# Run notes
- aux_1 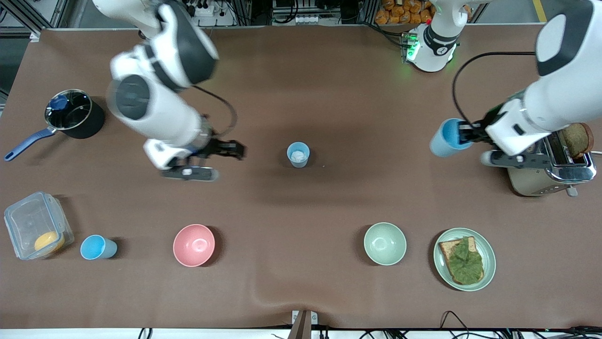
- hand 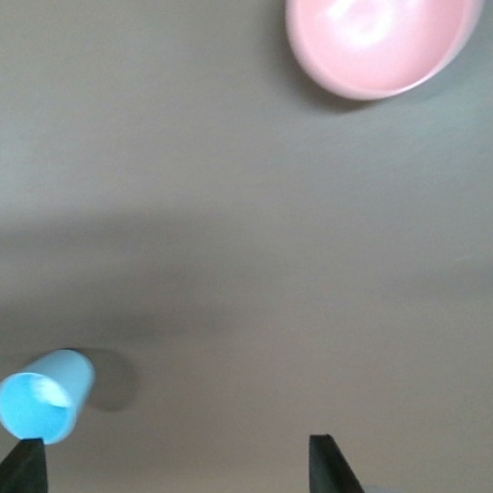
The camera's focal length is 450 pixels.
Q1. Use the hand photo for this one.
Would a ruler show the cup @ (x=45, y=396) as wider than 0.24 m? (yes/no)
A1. No.

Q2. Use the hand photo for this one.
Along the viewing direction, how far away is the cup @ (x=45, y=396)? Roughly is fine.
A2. 0.46 m.

